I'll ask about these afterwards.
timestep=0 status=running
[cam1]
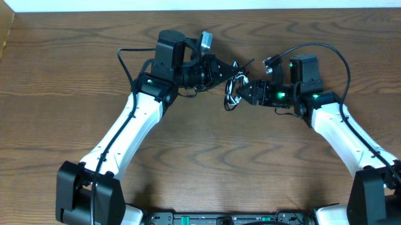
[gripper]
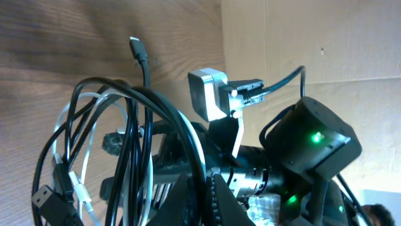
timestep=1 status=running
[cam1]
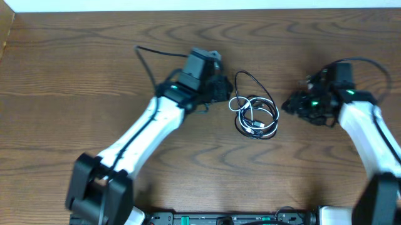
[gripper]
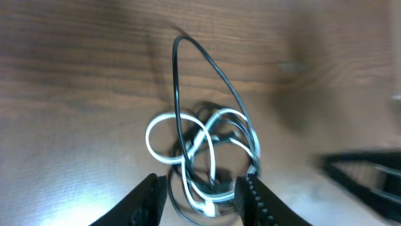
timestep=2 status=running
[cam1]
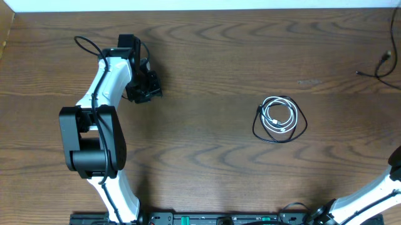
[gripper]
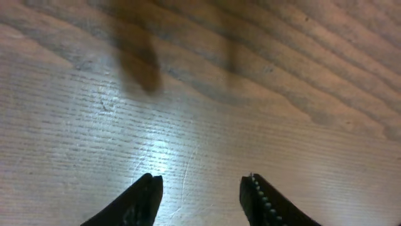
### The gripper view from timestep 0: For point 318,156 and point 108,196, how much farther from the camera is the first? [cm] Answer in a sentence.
Subtracting the depth of point 108,196 from that of point 318,156 gives 5.2cm.

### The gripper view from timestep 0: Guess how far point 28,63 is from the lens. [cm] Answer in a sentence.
The distance between the lens and point 28,63 is 23.7cm.

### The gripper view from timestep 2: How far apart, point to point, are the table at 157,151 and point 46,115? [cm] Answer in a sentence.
Between the table at 157,151 and point 46,115, the distance is 6.6cm.

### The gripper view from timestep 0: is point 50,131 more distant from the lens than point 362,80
No

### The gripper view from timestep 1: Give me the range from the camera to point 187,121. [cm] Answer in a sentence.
Seen from the camera, point 187,121 lies at a depth of 25.5cm.

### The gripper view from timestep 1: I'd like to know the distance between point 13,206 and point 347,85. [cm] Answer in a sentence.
The Euclidean distance from point 13,206 to point 347,85 measures 59.1cm.

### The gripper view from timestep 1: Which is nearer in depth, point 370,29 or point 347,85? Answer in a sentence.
Of point 370,29 and point 347,85, the shallower in depth is point 347,85.

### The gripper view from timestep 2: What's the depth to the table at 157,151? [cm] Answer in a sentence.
The z-distance from the camera to the table at 157,151 is 13.8cm.

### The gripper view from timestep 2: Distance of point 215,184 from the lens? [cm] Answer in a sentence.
The depth of point 215,184 is 16.4cm.

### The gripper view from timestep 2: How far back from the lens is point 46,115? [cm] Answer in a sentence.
Point 46,115 sits 11.3cm from the camera.

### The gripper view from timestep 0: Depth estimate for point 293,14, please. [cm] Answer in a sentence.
As far as I can tell, point 293,14 is 72.2cm from the camera.

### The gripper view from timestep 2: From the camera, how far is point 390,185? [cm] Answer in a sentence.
In camera coordinates, point 390,185 has a depth of 22.0cm.

